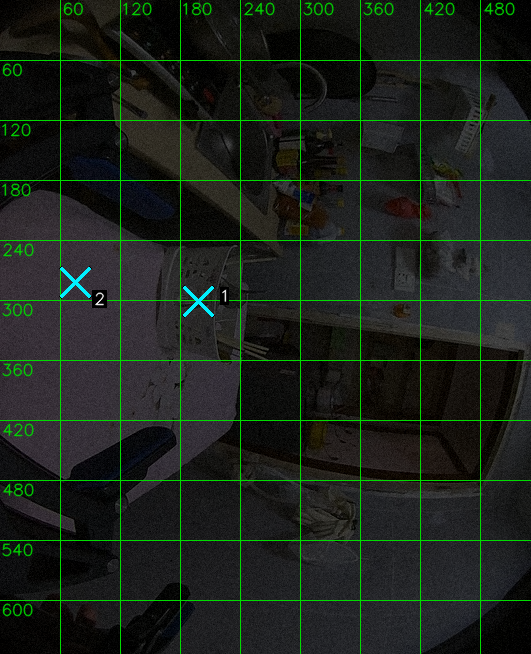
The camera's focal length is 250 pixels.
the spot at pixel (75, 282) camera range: 26.7 cm.
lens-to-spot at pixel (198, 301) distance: 38.5 cm.
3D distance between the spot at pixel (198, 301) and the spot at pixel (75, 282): 18.8 cm.
